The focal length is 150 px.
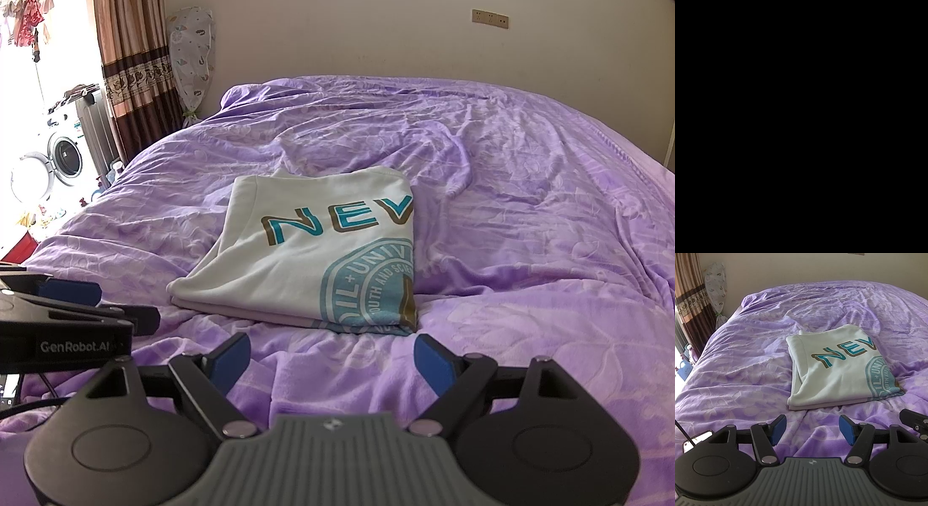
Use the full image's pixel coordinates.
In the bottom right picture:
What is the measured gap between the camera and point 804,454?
206mm

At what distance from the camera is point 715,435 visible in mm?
76

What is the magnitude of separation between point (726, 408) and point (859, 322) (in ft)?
1.975

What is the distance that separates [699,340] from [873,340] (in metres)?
1.862

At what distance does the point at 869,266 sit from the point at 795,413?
7.730 ft

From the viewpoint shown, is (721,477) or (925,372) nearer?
(721,477)

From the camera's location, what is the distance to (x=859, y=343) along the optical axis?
0.413 meters

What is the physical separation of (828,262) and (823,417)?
7.110 feet

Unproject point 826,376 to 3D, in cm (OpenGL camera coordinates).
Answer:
(5.9, 0.6, -32.7)

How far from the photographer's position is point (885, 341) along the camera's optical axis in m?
0.453

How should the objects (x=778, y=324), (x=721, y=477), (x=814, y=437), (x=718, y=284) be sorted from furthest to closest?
(x=718, y=284)
(x=778, y=324)
(x=814, y=437)
(x=721, y=477)

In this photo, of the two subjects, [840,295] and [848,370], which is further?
[840,295]

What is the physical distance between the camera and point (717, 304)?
167.5cm

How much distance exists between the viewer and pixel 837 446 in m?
0.205

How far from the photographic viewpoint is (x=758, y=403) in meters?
0.285

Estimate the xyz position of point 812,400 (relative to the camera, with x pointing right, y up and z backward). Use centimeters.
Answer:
(2.0, -3.9, -26.5)

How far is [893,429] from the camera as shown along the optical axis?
7.5 cm
